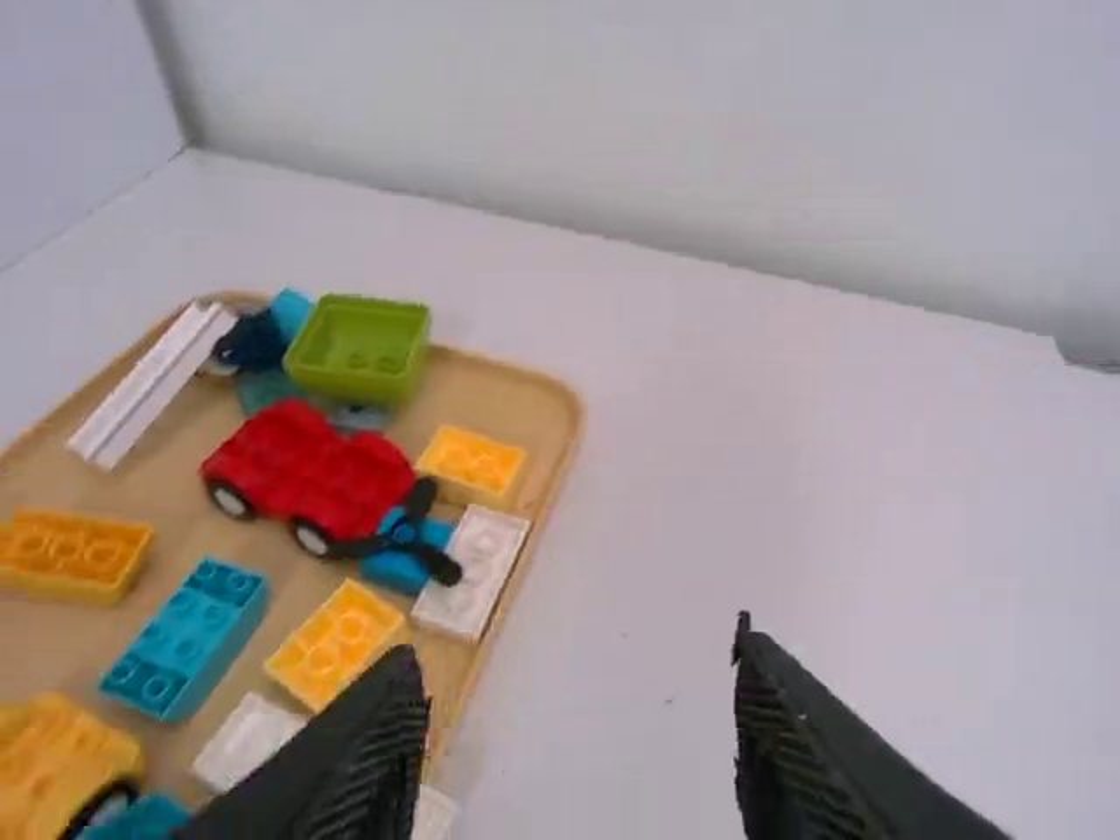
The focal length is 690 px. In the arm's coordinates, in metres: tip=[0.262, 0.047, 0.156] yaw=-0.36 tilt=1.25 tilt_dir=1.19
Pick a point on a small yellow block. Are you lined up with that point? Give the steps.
Small yellow block: at (469, 462)
Going straight down, the gripper lands: below the image
Error right in the image ≈ -0.041 m
Error up in the image ≈ 0.190 m
Image right, in the arm's axes = (cos(yaw), sin(yaw)) = (cos(-0.36), sin(-0.36)) = (0.936, -0.352)
Image up, in the arm's axes = (-sin(yaw), cos(yaw)) = (0.352, 0.936)
Move = error right * image right + error up * image up = -0.041 * (0.936, -0.352) + 0.190 * (0.352, 0.936) = (0.029, 0.192) m
Goal = tip + move = (0.262, 0.047) + (0.029, 0.192) = (0.291, 0.239) m
Length of the move = sqrt(0.029^2 + 0.192^2) = 0.194 m
Lined up (within 0.02 m)? 0.194 >= 0.02, so no
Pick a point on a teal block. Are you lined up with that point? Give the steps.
Teal block: at (186, 639)
Going straight down, the gripper lands: below the image
Error right in the image ≈ -0.144 m
Error up in the image ≈ 0.090 m
Image right, in the arm's axes = (cos(yaw), sin(yaw)) = (cos(-0.36), sin(-0.36)) = (0.936, -0.352)
Image up, in the arm's axes = (-sin(yaw), cos(yaw)) = (0.352, 0.936)
Move = error right * image right + error up * image up = -0.144 * (0.936, -0.352) + 0.090 * (0.352, 0.936) = (-0.103, 0.135) m
Goal = tip + move = (0.262, 0.047) + (-0.103, 0.135) = (0.159, 0.182) m
Length of the move = sqrt((-0.103)^2 + 0.135^2) = 0.170 m
Lined up (within 0.02 m)? 0.170 >= 0.02, so no
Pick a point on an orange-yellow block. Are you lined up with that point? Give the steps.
Orange-yellow block: at (76, 553)
Going straight down, the gripper lands: below the image
Error right in the image ≈ -0.207 m
Error up in the image ≈ 0.128 m
Image right, in the arm's axes = (cos(yaw), sin(yaw)) = (cos(-0.36), sin(-0.36)) = (0.936, -0.352)
Image up, in the arm's axes = (-sin(yaw), cos(yaw)) = (0.352, 0.936)
Move = error right * image right + error up * image up = -0.207 * (0.936, -0.352) + 0.128 * (0.352, 0.936) = (-0.149, 0.193) m
Goal = tip + move = (0.262, 0.047) + (-0.149, 0.193) = (0.113, 0.240) m
Length of the move = sqrt((-0.149)^2 + 0.193^2) = 0.244 m
Lined up (within 0.02 m)? 0.244 >= 0.02, so no
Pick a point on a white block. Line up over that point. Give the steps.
White block: at (469, 571)
Going straight down, the gripper lands: below the image
Error right in the image ≈ -0.036 m
Error up in the image ≈ 0.134 m
Image right, in the arm's axes = (cos(yaw), sin(yaw)) = (cos(-0.36), sin(-0.36)) = (0.936, -0.352)
Image up, in the arm's axes = (-sin(yaw), cos(yaw)) = (0.352, 0.936)
Move = error right * image right + error up * image up = -0.036 * (0.936, -0.352) + 0.134 * (0.352, 0.936) = (0.013, 0.138) m
Goal = tip + move = (0.262, 0.047) + (0.013, 0.138) = (0.275, 0.185) m
Length of the move = sqrt(0.013^2 + 0.138^2) = 0.139 m
Already lined up (within 0.02 m)? 0.139 >= 0.02, so no
